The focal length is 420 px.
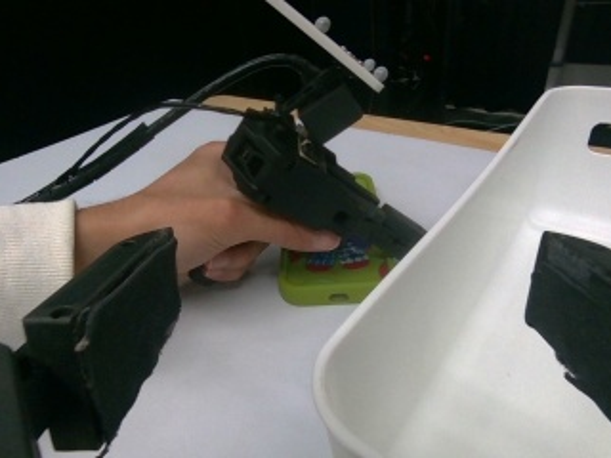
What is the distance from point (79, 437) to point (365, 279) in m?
0.206

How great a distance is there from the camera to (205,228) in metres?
0.218

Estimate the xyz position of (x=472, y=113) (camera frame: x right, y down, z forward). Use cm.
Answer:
(83.6, -57.8, 206.0)

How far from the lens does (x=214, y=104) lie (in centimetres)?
68.4

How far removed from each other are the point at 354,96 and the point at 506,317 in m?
0.148

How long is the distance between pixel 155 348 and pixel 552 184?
29.8cm

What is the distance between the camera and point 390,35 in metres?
1.559

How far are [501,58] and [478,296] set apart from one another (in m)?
2.014

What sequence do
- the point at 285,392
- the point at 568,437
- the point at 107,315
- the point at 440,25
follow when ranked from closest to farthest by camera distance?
the point at 107,315
the point at 568,437
the point at 285,392
the point at 440,25

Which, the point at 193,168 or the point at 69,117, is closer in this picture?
the point at 193,168

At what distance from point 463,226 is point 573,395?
0.099 meters

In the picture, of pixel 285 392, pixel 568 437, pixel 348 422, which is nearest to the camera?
pixel 348 422

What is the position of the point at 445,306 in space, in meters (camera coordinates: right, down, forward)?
(0.064, 0.035, 0.187)

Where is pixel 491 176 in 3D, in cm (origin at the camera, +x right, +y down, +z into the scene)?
(8.5, -2.4, 18.8)

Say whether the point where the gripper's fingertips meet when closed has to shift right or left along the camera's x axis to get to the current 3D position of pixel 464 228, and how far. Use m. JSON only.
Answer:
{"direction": "right", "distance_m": 0.058}

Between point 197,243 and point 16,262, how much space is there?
81mm

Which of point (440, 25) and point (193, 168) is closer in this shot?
point (193, 168)

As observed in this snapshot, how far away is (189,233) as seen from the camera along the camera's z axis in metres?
0.218

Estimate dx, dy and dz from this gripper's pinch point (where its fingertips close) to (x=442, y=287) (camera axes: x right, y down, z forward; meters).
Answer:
(0.047, 0.018, 0.060)

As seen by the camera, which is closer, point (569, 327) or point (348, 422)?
point (569, 327)

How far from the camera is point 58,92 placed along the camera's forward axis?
1.074m

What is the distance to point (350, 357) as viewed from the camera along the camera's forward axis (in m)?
0.119

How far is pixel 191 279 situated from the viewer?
0.902 feet

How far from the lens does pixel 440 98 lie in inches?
71.08

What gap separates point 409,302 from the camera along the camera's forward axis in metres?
0.146

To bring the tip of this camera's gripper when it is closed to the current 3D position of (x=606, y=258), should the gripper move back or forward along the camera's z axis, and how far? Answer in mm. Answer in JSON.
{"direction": "back", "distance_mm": 38}

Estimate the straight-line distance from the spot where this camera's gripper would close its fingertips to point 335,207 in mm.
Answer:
110
